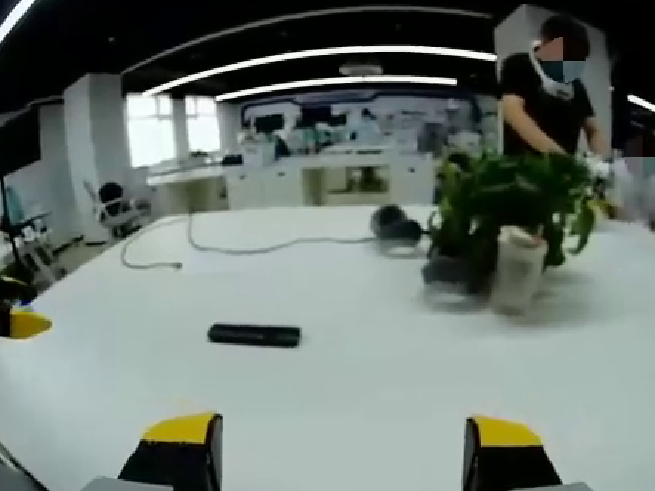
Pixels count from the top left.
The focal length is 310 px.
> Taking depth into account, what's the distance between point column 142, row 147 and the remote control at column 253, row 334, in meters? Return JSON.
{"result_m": 4.945}
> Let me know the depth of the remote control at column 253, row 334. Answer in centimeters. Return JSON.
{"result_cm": 44.5}
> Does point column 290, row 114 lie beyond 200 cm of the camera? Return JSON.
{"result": true}
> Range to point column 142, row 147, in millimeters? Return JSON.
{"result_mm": 4145}
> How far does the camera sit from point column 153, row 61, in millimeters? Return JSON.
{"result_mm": 3430}
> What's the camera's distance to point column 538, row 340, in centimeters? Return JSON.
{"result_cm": 37.9}
